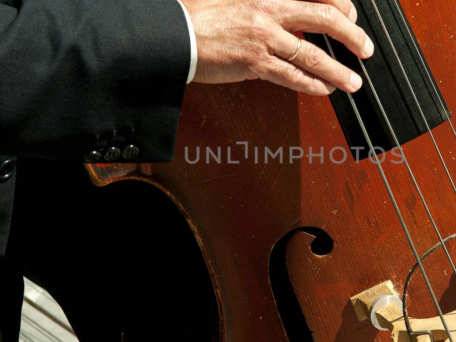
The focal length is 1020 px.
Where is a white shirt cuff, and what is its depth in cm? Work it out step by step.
Location: (191, 44)
Endpoints: (180, 0), (191, 81)
Apparent size = √((191 - 180)² + (81 - 0)²) = 82 px
Actual size ≈ 6.5 cm
Distance from the camera = focal length × actual size / apparent size = 1020 × 6.5 / 82 = 80.9 cm
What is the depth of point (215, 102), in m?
0.90
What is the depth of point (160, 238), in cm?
99.3
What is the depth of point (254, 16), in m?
0.81
